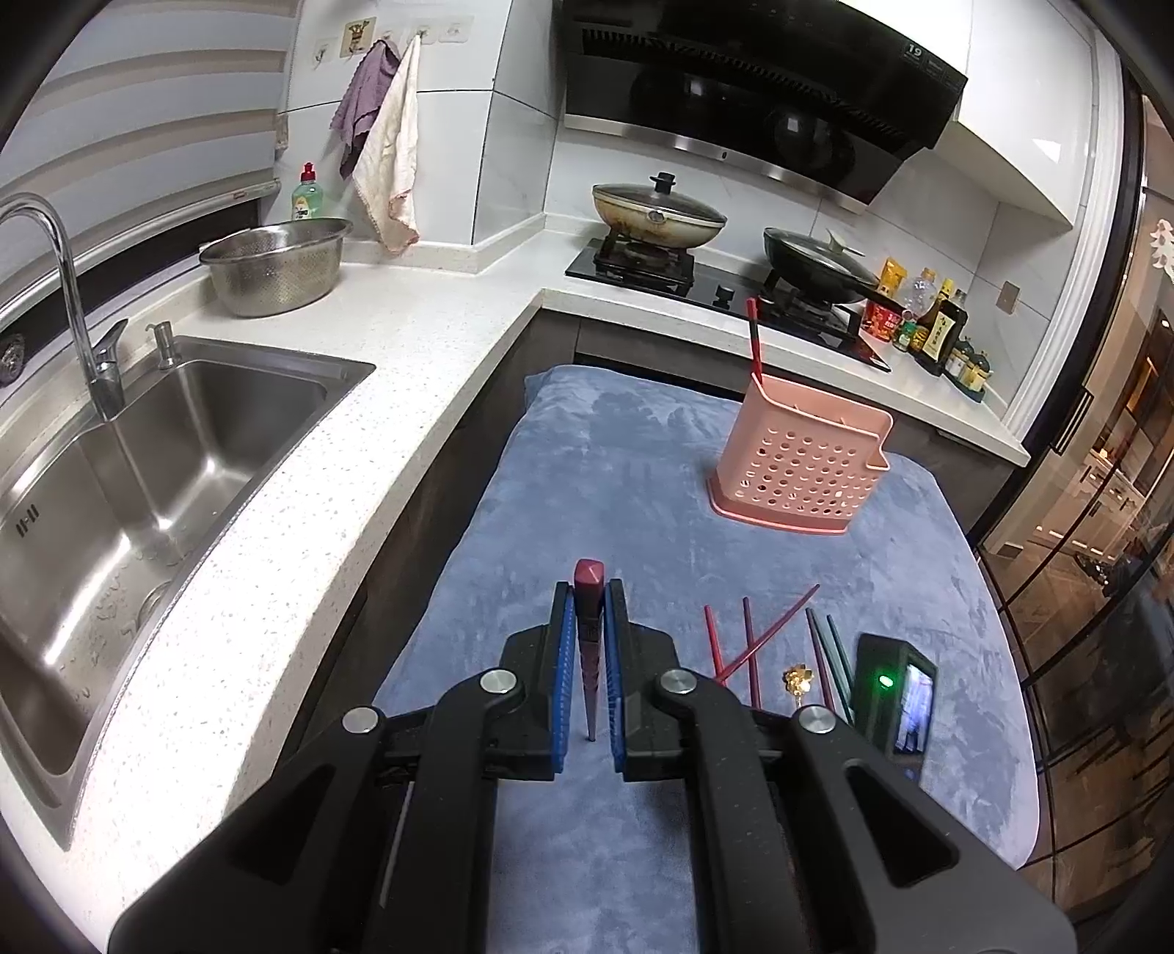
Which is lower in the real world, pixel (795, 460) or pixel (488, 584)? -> pixel (488, 584)
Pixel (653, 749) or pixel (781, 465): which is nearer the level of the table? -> pixel (781, 465)
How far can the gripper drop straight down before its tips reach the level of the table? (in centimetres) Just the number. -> 20.8
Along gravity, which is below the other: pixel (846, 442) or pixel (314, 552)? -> pixel (314, 552)
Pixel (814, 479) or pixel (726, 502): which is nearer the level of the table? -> pixel (726, 502)
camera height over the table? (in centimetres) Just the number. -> 31.9
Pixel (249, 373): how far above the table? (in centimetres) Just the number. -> 4.6
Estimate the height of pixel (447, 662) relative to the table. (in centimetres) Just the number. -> 0.0
